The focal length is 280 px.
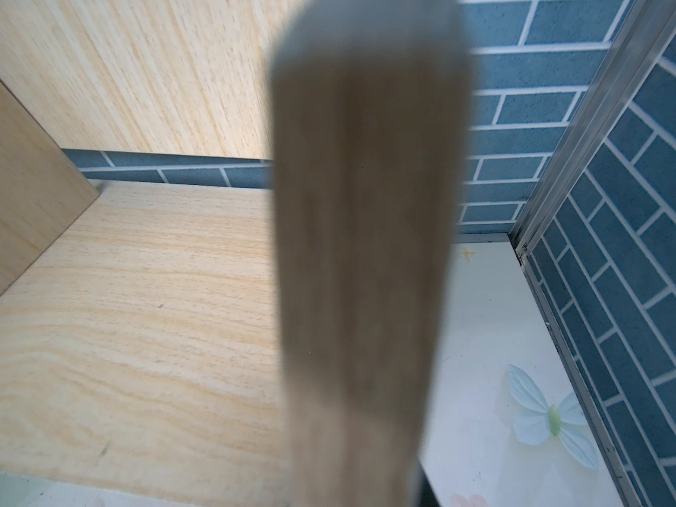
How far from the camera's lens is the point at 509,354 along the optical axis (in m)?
0.375

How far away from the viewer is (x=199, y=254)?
0.155 m

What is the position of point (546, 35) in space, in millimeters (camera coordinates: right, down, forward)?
(226, -220, 303)

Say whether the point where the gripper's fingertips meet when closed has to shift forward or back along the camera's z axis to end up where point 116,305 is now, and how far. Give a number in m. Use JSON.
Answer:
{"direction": "forward", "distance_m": 0.046}

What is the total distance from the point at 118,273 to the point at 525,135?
0.471 meters

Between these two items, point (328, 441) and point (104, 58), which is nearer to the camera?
point (328, 441)

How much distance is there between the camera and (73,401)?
11.4 centimetres

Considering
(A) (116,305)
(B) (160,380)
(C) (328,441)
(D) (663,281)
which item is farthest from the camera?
(D) (663,281)

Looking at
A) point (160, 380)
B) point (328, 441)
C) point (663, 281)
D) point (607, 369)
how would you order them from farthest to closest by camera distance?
point (607, 369) → point (663, 281) → point (160, 380) → point (328, 441)

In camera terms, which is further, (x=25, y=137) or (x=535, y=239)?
(x=535, y=239)

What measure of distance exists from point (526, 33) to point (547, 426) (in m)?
0.415

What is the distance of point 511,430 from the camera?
323 mm

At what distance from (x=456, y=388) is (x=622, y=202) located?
0.290 m

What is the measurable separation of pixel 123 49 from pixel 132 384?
0.484ft

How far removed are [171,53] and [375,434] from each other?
6.88 inches

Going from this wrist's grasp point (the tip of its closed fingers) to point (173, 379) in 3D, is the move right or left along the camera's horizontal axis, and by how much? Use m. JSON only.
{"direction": "left", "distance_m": 0.071}

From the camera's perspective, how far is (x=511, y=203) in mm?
475

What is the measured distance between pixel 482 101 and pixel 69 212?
0.414 metres

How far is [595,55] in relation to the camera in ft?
1.035

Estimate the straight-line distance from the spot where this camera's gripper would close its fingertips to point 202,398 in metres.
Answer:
0.059

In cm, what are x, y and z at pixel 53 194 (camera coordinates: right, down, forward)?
(-15.7, -3.0, 16.4)

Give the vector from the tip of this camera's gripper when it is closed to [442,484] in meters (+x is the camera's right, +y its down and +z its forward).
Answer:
(0.109, 0.179, 0.203)

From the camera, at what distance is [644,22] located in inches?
10.90

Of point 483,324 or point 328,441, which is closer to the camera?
point 328,441

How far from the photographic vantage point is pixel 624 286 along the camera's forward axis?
329 mm

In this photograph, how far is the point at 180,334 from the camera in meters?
0.129

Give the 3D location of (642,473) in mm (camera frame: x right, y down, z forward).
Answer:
(352, 237, 309)
